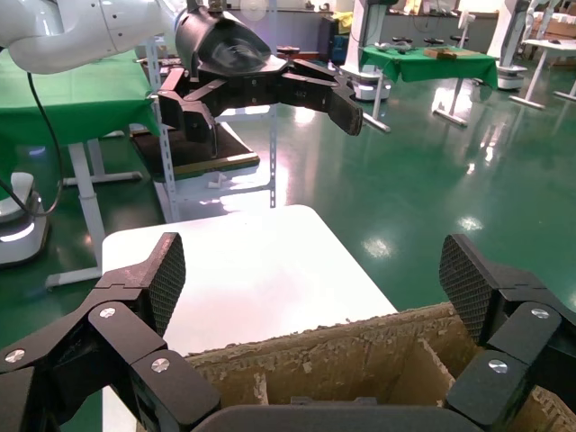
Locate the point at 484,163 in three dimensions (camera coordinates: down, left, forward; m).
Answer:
(-0.403, -1.506, 3.006)

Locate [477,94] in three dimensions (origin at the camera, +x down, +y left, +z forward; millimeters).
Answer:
(-1457, -2262, 4691)

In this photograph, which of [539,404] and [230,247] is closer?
[539,404]

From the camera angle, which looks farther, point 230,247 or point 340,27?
point 340,27

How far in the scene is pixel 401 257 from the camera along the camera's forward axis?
6.580 feet

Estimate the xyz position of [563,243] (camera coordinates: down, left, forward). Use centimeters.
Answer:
(15.2, -152.8, 216.2)

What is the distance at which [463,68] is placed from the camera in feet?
10.93

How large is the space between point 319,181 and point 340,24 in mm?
2904

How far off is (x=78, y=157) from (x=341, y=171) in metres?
1.78

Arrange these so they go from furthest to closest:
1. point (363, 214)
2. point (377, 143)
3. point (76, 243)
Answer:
point (377, 143), point (363, 214), point (76, 243)

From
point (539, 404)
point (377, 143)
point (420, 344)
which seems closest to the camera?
point (539, 404)

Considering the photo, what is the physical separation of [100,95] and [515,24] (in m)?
5.22

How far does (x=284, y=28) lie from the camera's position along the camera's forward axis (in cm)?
459.9

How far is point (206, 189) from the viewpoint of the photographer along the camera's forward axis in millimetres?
1734

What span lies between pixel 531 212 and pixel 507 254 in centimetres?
54.8

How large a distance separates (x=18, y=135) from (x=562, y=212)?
2.85 m

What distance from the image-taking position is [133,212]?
2.14 m

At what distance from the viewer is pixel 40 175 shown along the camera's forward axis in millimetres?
2418

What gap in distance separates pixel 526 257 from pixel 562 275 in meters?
0.18

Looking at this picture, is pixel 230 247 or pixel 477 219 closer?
pixel 230 247

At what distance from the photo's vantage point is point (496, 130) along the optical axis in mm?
3623

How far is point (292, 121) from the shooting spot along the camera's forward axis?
3559mm

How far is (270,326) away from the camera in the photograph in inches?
30.76
